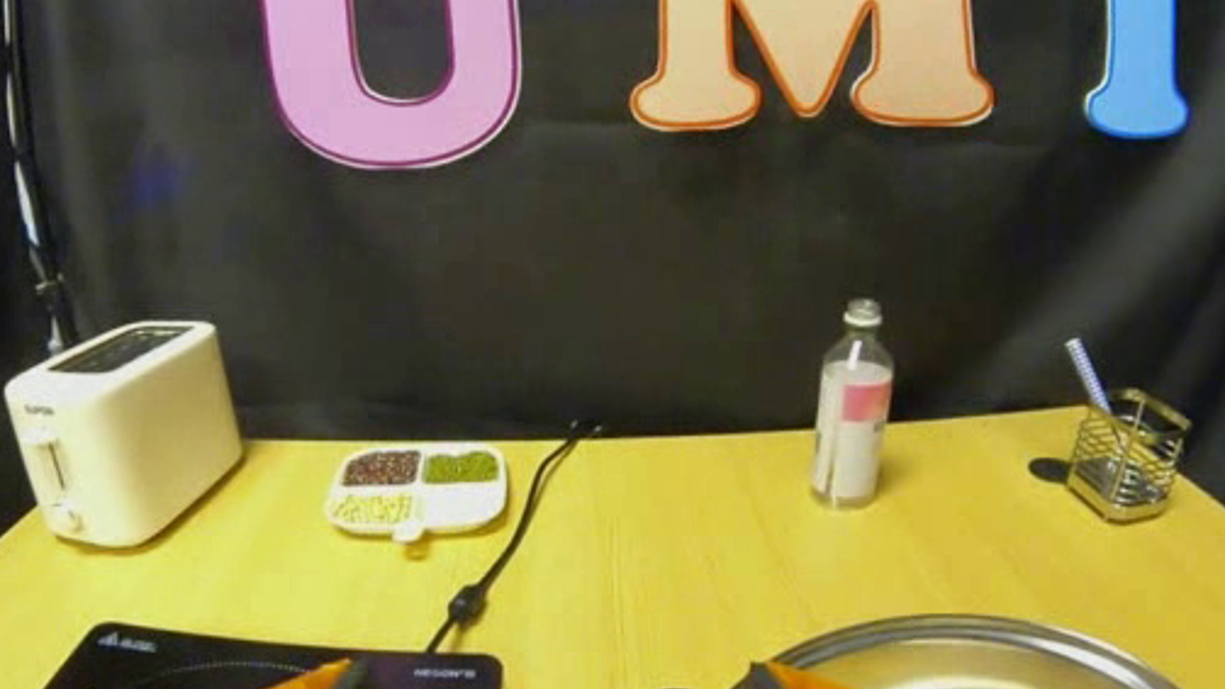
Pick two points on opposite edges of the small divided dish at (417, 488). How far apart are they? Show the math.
Real size ~ 15.4 cm
Edges: (329, 493), (507, 493)
Size in the image = 507 - 329 = 178 px
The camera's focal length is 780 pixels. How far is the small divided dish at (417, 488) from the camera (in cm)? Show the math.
Distance from the camera = focal length * real size / size in the image = 780 * 15.4 / 178 = 67.5 cm
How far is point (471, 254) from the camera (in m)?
0.734
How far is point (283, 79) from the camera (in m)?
0.675
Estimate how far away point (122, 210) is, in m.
0.738
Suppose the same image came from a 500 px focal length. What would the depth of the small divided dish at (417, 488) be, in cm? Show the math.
Distance from the camera = focal length * real size / size in the image = 500 * 15.4 / 178 = 43.3 cm
